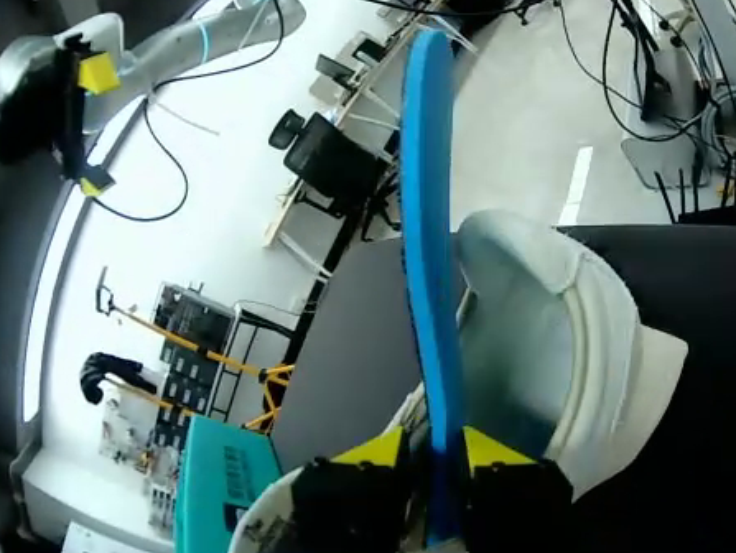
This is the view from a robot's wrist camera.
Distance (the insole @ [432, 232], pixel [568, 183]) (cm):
145.7
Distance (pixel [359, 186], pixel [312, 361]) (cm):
197.6
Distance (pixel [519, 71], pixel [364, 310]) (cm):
252.7
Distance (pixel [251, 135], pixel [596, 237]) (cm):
320.4
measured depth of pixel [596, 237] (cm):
19.6
